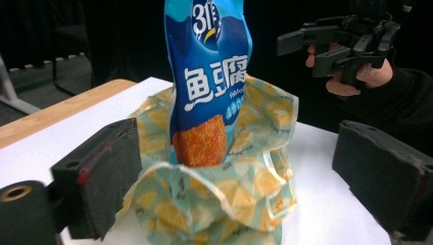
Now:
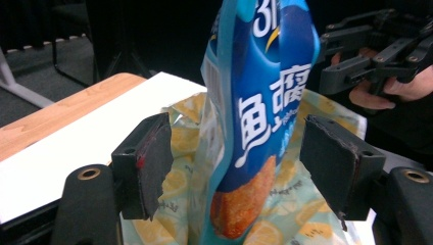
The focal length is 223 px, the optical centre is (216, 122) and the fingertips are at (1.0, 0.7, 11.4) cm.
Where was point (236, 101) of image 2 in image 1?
[181, 69]
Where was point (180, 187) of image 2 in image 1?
[159, 148]
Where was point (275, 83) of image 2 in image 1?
[214, 63]
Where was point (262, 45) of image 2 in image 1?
[201, 38]
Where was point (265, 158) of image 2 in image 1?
[211, 114]
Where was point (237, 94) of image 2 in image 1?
[183, 65]
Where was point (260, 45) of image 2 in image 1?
[200, 38]
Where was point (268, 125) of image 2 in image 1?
[210, 90]
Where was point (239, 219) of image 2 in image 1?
[198, 162]
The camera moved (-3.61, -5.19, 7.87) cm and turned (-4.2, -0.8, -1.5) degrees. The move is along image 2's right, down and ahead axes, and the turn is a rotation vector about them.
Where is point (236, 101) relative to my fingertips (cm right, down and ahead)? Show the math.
Same point in image 1: (181, 69)
Lens distortion: small
Without the rotation = (181, 69) rotated by (4.2, 0.8, 1.5) degrees = (185, 51)
Shift in x = 185 - 236 = -51 px
Pixels from centre = 185 - 216 = -31 px
Depth = (focal length * move right - pixels from centre * move ahead) / shift = (223 * (-3.61) - (-31) * 7.87) / (-51) = (-805.03 - (-243.97)) / (-51) = -561.06 / (-51) = 11.0 cm
Right of the camera = (x - centre x) * depth / focal length = (236 - 216) * 11.0 / 223 = 1.0 cm
Down from the camera = (y - centre y) * depth / focal length = (101 - 122) * 11.0 / 223 = -1.0 cm
Offset = (right, down, depth) - fingertips = (1.0, -1.0, 11.0) - (1.0, 0.7, 11.4) = (0.0, -1.7, -0.4) cm
Would closing now pinch that exact spot? no
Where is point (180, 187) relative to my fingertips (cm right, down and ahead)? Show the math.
Same point in image 1: (159, 148)
Lens distortion: small
Without the rotation = (159, 148) rotated by (4.2, 0.8, 1.5) degrees = (162, 130)
Shift in y = 130 - 187 = -57 px
Pixels from centre = 130 - 122 = 8 px
Depth = (focal length * move down - pixels from centre * move ahead) / shift = (223 * (-5.19) - 8 * 7.87) / (-57) = (-1157.37 - 62.96) / (-57) = -1220.33 / (-57) = 21.4 cm
Right of the camera = (x - centre x) * depth / focal length = (180 - 216) * 21.4 / 223 = -3.5 cm
Down from the camera = (y - centre y) * depth / focal length = (187 - 122) * 21.4 / 223 = 6.2 cm
Offset = (right, down, depth) - fingertips = (-3.5, 6.2, 21.4) - (1.0, 0.7, 11.4) = (-4.5, 5.5, 10.0) cm
Would closing now pinch that exact spot? no
